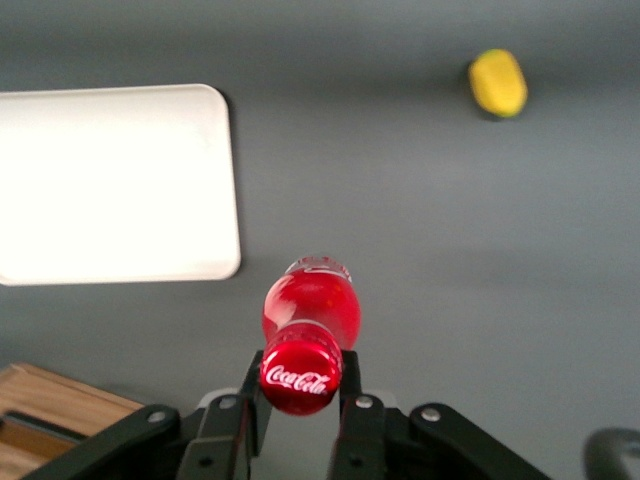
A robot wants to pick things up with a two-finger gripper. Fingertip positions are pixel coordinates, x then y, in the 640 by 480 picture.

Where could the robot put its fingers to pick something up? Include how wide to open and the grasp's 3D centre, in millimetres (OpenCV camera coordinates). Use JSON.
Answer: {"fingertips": [[477, 53], [509, 117]], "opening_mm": 90, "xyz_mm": [215, -196, 485]}

